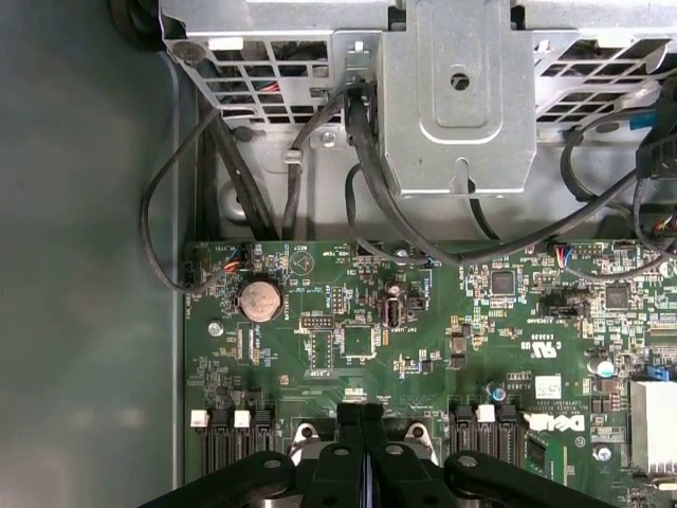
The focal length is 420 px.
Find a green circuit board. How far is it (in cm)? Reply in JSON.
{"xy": [511, 323], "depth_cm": 21.2}
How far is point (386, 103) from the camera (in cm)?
13.3
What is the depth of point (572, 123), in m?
0.221
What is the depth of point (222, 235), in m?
0.232
